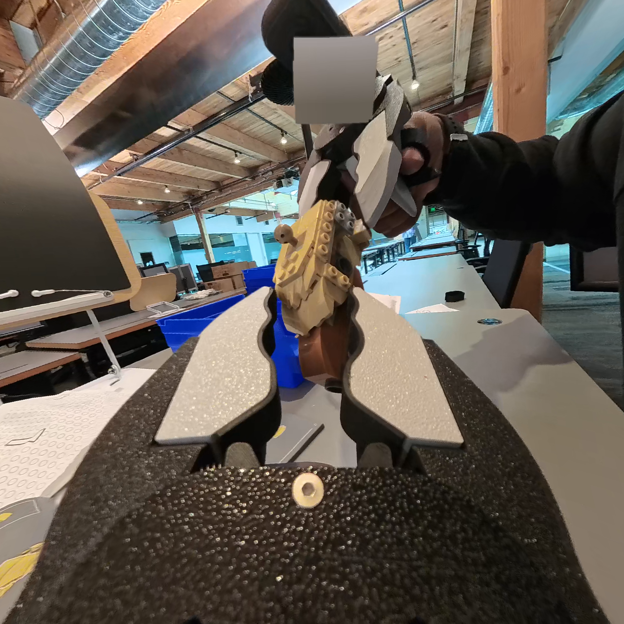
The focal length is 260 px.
* **camera range to pixel (57, 266):** 44.7 cm
* **range to pixel (488, 115):** 408.5 cm
* **nearer item, pixel (469, 96) vs pixel (320, 361):** pixel (320, 361)
* **pixel (586, 534) depth value:** 14.0 cm
* **camera-nearest of pixel (532, 393) and pixel (395, 482):** pixel (395, 482)
* **pixel (488, 115)–pixel (320, 361) distance:** 572.7 cm
